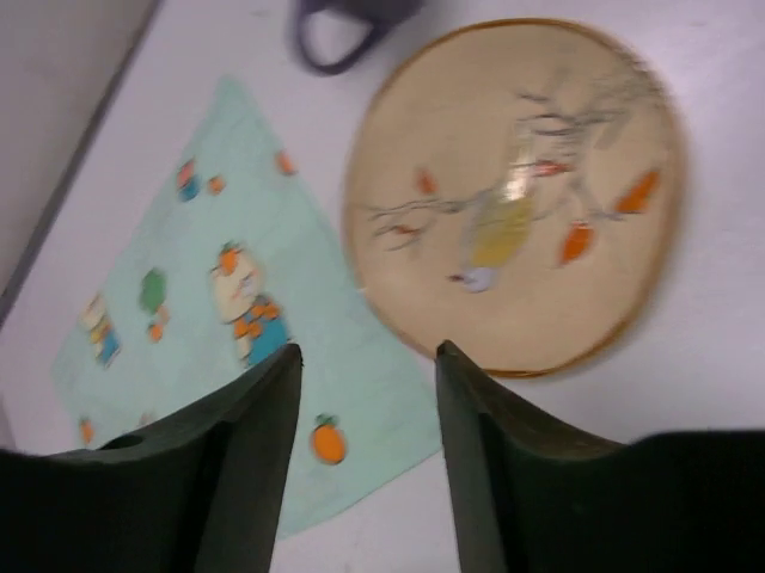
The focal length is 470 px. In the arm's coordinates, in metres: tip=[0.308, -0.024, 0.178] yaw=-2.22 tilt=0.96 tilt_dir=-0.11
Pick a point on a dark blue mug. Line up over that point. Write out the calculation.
Dark blue mug: pixel (384, 18)
Where the gripper would land: (529, 302)
Gap right in the picture ≈ -0.093 m
Gap up in the picture ≈ 0.178 m
Picture right, in the arm's axes = (cos(yaw), sin(yaw)) = (cos(-2.22), sin(-2.22)) = (-0.605, -0.797)
Picture up, in the arm's axes = (-sin(yaw), cos(yaw)) = (0.797, -0.605)
Move = gap right · picture right + gap up · picture up = -0.093 · (-0.605, -0.797) + 0.178 · (0.797, -0.605) = (0.198, -0.034) m
New position = tip + move = (0.308, -0.024) + (0.198, -0.034) = (0.506, -0.058) m
Distance to move = √(0.198² + (-0.034)²) = 0.201 m
Lined up already (within 0.02 m)? 0.201 ≥ 0.02, so no
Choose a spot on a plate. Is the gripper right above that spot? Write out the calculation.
Plate: pixel (516, 170)
Where the gripper would land: (529, 302)
Gap right in the picture ≈ -0.008 m
Gap up in the picture ≈ 0.075 m
Picture right, in the arm's axes = (cos(yaw), sin(yaw)) = (cos(-2.22), sin(-2.22)) = (-0.605, -0.797)
Picture up, in the arm's axes = (-sin(yaw), cos(yaw)) = (0.797, -0.605)
Move = gap right · picture right + gap up · picture up = -0.008 · (-0.605, -0.797) + 0.075 · (0.797, -0.605) = (0.065, -0.039) m
New position = tip + move = (0.308, -0.024) + (0.065, -0.039) = (0.373, -0.063) m
Distance to move = √(0.065² + (-0.039)²) = 0.076 m
Lined up (within 0.02 m)? 0.076 ≥ 0.02, so no
